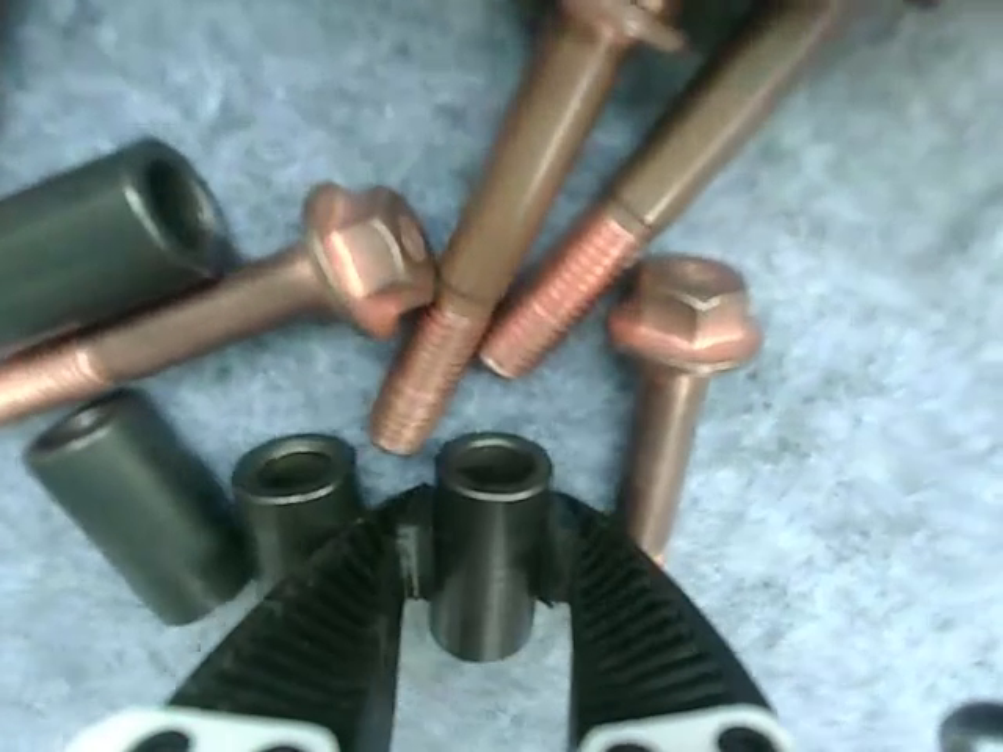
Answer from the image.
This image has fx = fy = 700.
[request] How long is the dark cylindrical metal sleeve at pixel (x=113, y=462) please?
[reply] ~3.5 cm
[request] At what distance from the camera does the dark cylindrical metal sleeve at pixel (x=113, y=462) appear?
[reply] ~9.7 cm
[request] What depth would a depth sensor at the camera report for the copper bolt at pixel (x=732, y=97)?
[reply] ~7.9 cm
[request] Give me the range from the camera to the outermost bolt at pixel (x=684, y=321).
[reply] ~8.7 cm
